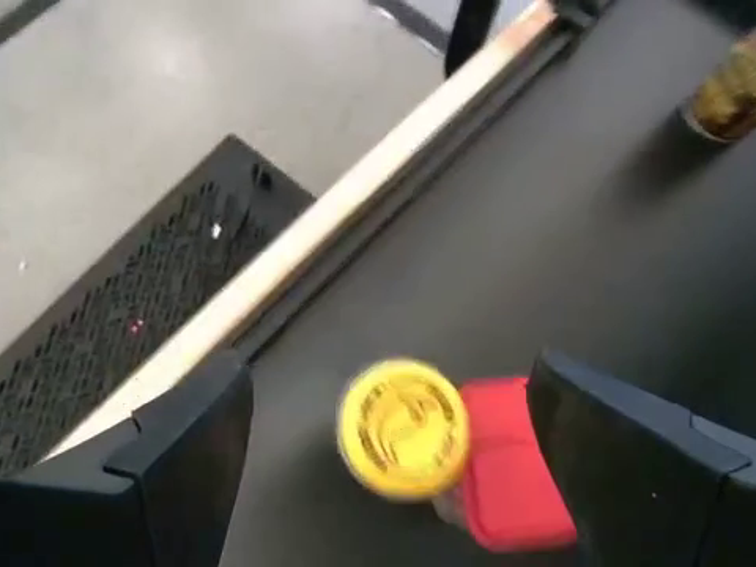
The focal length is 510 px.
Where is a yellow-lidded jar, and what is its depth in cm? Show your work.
Location: (402, 411)
Edges: (403, 359), (403, 500)
Apparent size = 500 - 359 = 141 px
Physical size ≈ 5.1 cm
Depth = focal length · physical size / apparent size = 510 · 5.1 / 141 = 18.4 cm
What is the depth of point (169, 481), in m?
0.065
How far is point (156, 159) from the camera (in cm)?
127.2
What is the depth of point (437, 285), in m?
0.322
